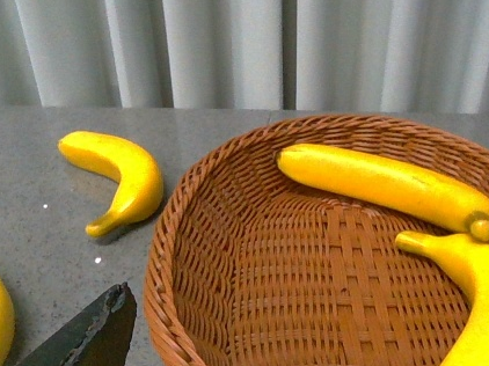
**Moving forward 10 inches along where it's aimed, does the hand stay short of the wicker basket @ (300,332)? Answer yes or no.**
no

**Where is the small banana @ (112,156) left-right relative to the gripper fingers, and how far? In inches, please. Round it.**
6 to the left

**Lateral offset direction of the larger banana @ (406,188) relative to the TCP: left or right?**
right

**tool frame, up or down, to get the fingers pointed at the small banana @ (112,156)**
down

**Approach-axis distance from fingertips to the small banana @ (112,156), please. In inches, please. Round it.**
13

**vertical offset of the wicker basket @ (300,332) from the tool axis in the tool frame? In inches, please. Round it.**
6 down

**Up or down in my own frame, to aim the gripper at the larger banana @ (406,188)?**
down

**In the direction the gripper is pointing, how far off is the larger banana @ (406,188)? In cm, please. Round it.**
24

